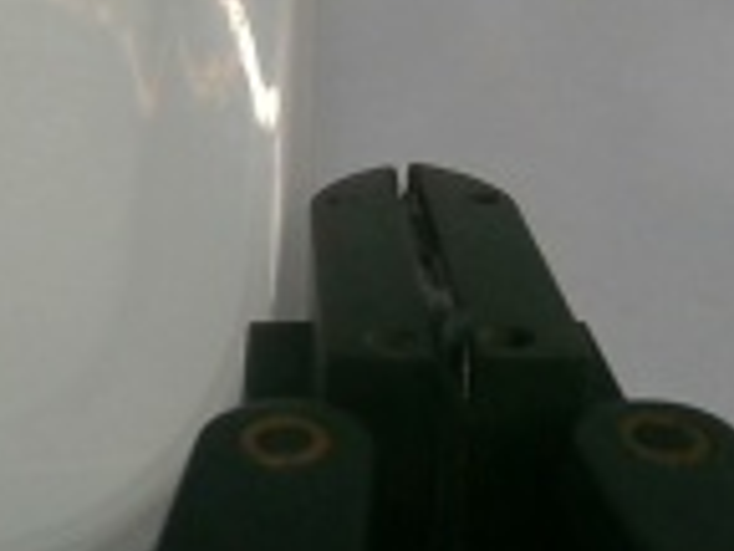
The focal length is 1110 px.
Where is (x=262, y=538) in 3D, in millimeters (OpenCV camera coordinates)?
(-6, 15, 64)

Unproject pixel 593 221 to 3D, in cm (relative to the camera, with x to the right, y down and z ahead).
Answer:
(3.3, -0.8, 16.6)

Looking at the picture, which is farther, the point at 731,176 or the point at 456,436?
the point at 731,176

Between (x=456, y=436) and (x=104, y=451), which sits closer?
(x=456, y=436)

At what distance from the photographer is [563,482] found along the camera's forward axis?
0.247 feet

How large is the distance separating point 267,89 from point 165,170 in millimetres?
20

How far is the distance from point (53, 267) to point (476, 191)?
7.8 cm

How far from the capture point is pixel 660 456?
0.239 ft

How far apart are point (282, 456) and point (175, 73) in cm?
10.8

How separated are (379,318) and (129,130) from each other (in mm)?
95

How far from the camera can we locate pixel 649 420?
0.250ft

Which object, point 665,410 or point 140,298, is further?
point 140,298

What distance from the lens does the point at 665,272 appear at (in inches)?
6.47

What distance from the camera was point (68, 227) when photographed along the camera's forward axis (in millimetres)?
165

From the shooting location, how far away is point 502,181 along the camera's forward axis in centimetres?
16.7

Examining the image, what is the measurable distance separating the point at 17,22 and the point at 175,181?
37 millimetres

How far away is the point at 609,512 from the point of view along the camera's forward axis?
0.068m

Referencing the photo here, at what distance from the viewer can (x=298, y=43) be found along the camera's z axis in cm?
16.7

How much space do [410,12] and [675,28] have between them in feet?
0.134

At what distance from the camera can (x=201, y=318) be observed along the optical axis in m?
0.162

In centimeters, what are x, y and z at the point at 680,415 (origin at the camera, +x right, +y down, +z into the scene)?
(2.1, 0.9, 7.7)
